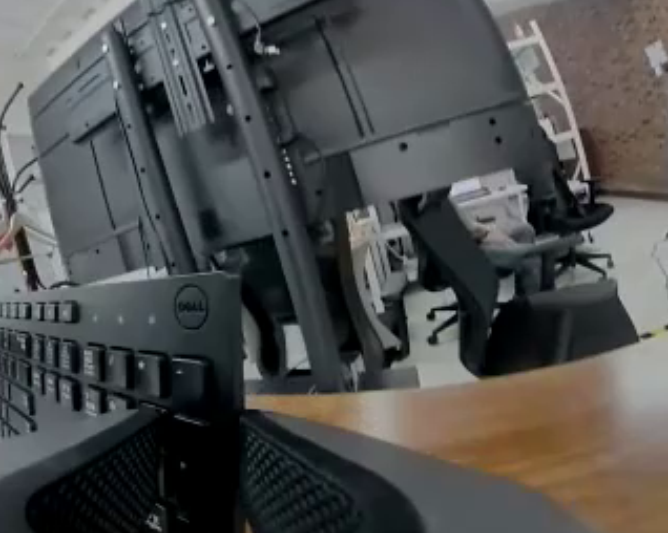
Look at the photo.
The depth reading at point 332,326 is 51.3 centimetres.
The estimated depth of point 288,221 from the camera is 45.8 centimetres.
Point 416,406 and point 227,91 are 52.1 centimetres apart.
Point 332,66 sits 51.9 centimetres from the camera.
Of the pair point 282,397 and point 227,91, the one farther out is point 282,397.
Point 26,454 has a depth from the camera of 4.6 centimetres.
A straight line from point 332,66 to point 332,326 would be 44.1 centimetres long.
